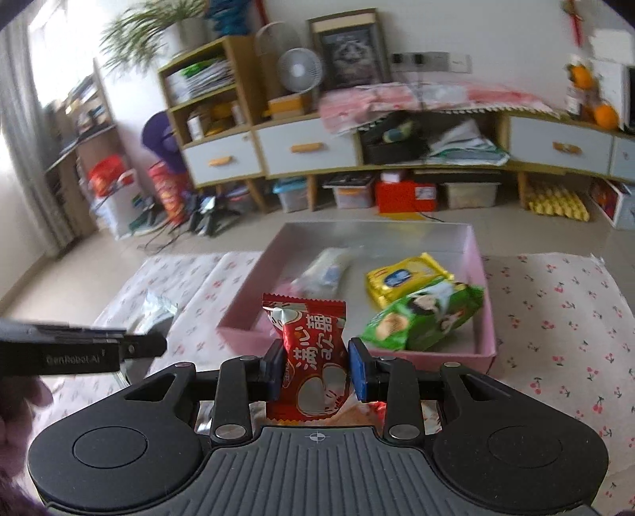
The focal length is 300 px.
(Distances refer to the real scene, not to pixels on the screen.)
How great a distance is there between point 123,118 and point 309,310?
204.0 cm

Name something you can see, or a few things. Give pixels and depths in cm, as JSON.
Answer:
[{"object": "pink box", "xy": [486, 310], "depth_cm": 24.0}, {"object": "white packet", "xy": [326, 270], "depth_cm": 32.6}, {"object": "yellow packet", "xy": [408, 278], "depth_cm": 31.1}, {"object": "red snack packet", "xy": [313, 357], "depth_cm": 12.6}, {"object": "green packet", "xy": [420, 317], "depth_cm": 23.7}]

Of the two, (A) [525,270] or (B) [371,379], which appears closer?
(B) [371,379]

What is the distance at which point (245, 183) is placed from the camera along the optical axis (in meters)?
1.269

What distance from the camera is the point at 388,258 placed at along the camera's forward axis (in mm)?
380

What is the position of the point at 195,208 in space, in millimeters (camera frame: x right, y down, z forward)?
(-586, -310, 1308)

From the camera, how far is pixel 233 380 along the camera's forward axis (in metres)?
0.079

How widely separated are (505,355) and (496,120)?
995mm

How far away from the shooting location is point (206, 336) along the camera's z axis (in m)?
0.334

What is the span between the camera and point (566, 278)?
0.909 feet

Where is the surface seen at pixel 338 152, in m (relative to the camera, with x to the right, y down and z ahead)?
(0.073, -0.439, 1.010)

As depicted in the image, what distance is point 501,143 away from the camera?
0.833 meters

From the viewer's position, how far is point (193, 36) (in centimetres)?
85.1

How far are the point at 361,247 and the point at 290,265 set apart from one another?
9.9 cm

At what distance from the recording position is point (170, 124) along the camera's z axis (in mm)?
1155

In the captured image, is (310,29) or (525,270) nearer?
(525,270)

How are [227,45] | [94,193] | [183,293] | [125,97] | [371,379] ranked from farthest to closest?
[94,193] → [125,97] → [227,45] → [183,293] → [371,379]

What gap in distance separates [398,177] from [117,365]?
1.061 m
